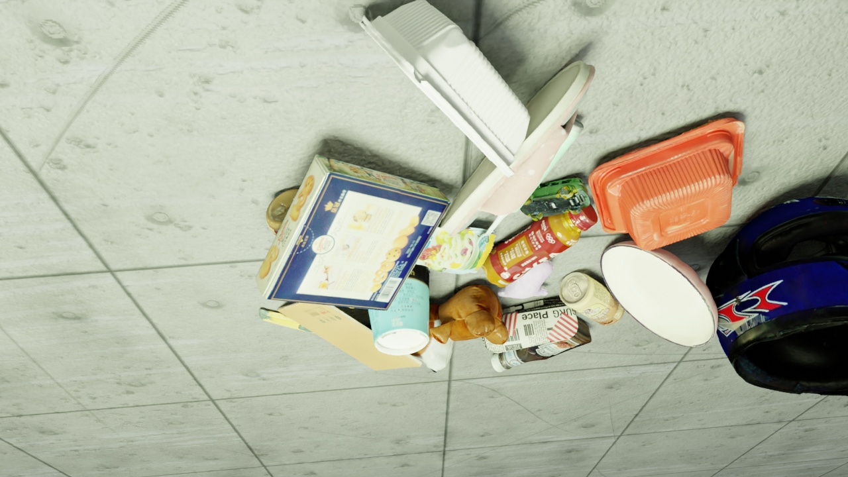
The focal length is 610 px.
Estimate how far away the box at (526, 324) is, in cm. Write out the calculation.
Edge pixels: (484, 339), (578, 322)
True size: about 16.1 cm
Size in the image = sqrt((578 - 484)^2 + (339 - 322)^2) = 96 px
Distance = focal length * true size / size in the image = 610 * 16.1 / 96 = 102.3 cm
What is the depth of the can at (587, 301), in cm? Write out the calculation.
Edge pixels: (562, 279), (620, 319)
True size: about 11.4 cm
Size in the image = sqrt((620 - 562)^2 + (319 - 279)^2) = 70 px
Distance = focal length * true size / size in the image = 610 * 11.4 / 70 = 99.3 cm
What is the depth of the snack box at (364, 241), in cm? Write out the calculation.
Edge pixels: (260, 291), (448, 199)
True size: about 25.4 cm
Size in the image = sqrt((448 - 260)^2 + (291 - 199)^2) = 209 px
Distance = focal length * true size / size in the image = 610 * 25.4 / 209 = 74.1 cm
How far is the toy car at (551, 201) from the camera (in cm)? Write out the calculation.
Edge pixels: (520, 209), (589, 196)
True size: about 9.1 cm
Size in the image = sqrt((589 - 520)^2 + (209 - 196)^2) = 70 px
Distance = focal length * true size / size in the image = 610 * 9.1 / 70 = 79.3 cm
